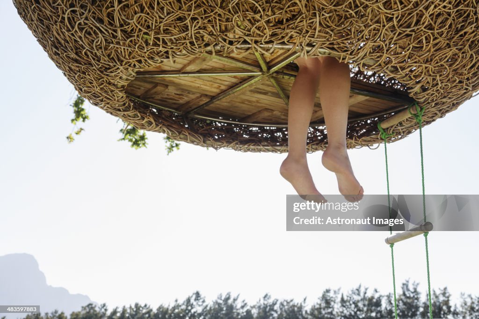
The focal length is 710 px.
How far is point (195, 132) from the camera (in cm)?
280.8
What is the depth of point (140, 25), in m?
2.003
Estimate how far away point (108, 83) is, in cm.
228.1
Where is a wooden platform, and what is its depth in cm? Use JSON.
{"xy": [245, 90], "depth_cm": 264.5}
